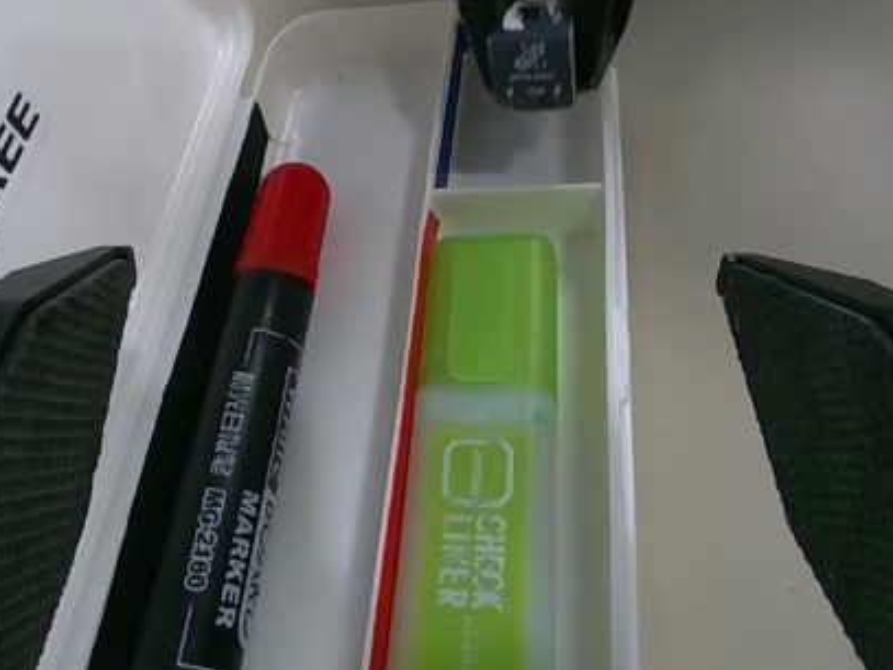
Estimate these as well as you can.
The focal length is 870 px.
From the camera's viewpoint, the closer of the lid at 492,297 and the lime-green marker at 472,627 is the lime-green marker.
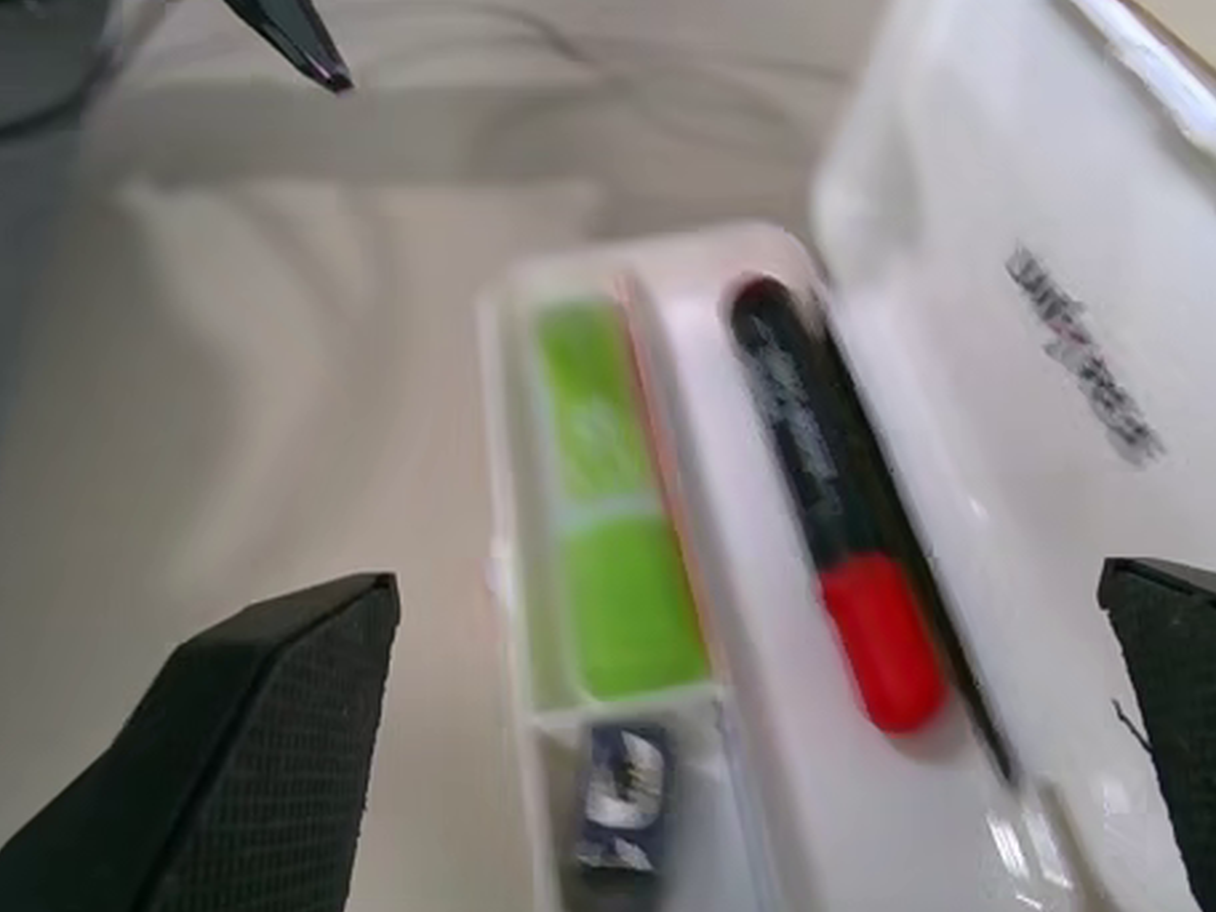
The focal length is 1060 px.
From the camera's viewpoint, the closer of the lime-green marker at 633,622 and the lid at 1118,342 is the lid.
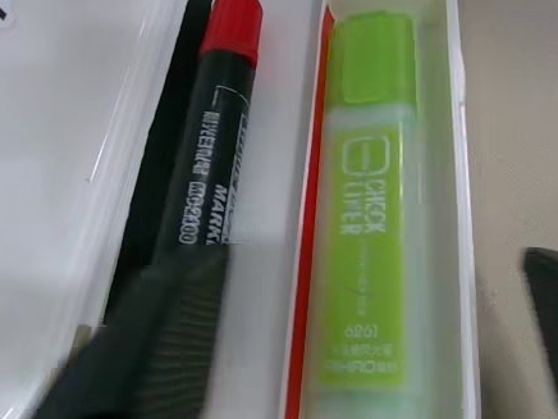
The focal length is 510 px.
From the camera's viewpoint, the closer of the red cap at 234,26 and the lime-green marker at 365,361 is the lime-green marker.
